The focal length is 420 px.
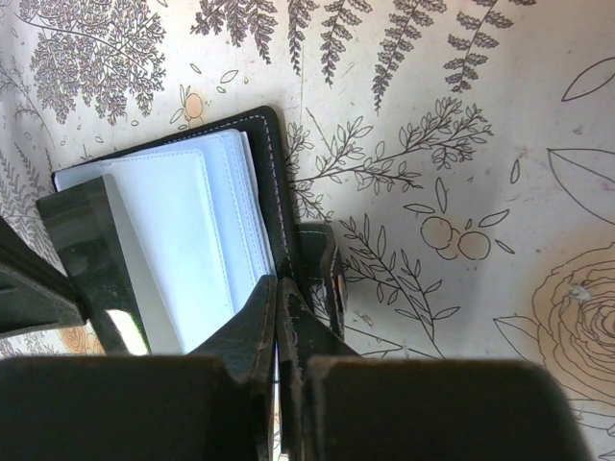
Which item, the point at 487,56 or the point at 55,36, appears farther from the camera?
the point at 55,36

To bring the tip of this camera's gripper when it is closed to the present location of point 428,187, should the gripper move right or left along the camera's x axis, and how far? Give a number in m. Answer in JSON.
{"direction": "right", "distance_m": 0.045}

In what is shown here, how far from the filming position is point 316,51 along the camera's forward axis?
0.429ft

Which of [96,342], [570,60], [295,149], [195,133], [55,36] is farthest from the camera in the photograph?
[96,342]

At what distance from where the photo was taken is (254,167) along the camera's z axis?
14.6 centimetres

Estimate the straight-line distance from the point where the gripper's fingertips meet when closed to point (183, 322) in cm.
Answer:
5.5

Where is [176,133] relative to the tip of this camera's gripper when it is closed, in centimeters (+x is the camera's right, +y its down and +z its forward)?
(-4.5, -6.1, 2.5)

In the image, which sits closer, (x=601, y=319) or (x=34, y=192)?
(x=601, y=319)

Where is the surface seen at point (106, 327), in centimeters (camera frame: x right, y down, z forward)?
(-9.9, 4.8, 19.7)

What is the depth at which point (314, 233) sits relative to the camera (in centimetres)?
14.2

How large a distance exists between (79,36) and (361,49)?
157mm

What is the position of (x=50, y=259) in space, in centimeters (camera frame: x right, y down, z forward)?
(-17.3, 2.0, 26.7)

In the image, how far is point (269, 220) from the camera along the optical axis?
147 mm

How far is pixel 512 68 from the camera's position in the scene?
0.104m

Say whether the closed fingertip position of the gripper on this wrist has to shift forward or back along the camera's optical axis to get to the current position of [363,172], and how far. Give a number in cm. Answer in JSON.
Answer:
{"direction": "back", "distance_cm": 1.8}

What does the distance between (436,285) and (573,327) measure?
0.034m

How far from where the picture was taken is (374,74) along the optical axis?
0.401ft

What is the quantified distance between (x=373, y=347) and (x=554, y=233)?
0.065 metres

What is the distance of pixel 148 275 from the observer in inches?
7.14

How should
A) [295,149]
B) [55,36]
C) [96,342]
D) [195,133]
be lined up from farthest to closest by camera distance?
[96,342] → [55,36] → [195,133] → [295,149]

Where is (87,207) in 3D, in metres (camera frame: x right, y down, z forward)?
(-0.099, -0.010, 0.180)

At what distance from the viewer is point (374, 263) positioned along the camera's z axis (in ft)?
0.440

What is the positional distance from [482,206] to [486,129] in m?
0.020

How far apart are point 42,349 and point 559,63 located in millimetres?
359

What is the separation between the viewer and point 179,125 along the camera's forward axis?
0.562 ft

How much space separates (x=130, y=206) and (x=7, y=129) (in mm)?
162

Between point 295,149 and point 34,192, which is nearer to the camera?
point 295,149
